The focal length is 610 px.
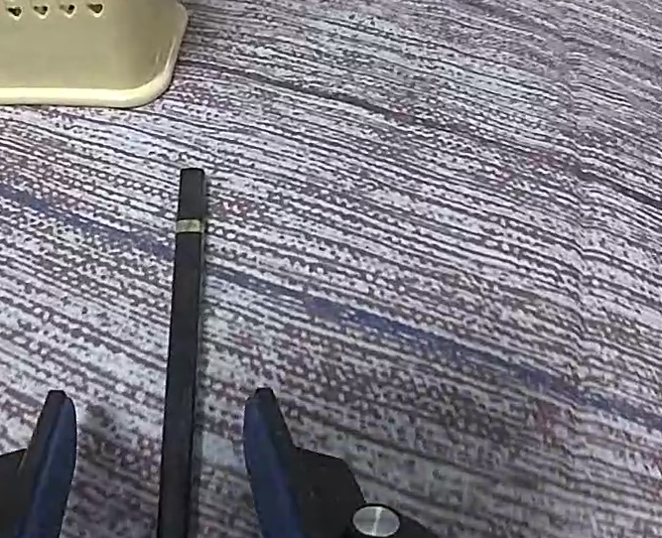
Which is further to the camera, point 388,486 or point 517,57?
point 517,57

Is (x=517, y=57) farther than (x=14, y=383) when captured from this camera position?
Yes

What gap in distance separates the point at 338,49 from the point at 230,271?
10.2cm

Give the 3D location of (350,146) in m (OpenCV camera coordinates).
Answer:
(0.007, -0.037, 0.183)

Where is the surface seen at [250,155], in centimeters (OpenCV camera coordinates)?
(-2.3, -3.4, 17.7)

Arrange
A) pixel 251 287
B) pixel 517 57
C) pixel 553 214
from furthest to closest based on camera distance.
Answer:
pixel 517 57
pixel 553 214
pixel 251 287

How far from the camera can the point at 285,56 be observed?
207 millimetres

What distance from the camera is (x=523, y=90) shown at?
0.210 metres

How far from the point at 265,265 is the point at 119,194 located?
4.8 centimetres

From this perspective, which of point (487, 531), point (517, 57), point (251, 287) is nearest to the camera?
point (487, 531)

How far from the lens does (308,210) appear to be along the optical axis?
168 millimetres

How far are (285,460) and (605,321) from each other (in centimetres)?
10.7

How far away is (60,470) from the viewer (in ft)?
0.314

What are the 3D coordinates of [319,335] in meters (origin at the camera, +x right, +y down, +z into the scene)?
(-0.003, 0.016, 0.149)

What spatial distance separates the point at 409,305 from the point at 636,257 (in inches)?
3.14

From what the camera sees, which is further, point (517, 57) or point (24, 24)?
point (517, 57)

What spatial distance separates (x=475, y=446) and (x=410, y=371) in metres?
0.024

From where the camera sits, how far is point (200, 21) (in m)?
0.216

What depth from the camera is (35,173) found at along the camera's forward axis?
0.542ft

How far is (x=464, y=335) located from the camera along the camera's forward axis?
15.2 centimetres

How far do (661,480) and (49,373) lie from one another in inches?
6.23

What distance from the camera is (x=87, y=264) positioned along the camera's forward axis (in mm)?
151

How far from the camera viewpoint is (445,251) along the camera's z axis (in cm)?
16.7
